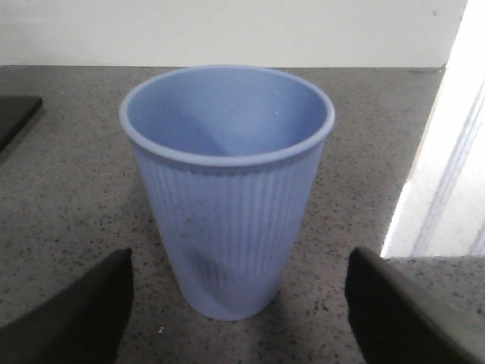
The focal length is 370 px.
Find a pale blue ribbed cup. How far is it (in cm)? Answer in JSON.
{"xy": [228, 138], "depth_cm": 19.3}
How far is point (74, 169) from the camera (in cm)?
29.0
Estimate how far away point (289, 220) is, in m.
0.147
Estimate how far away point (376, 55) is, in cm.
46.1
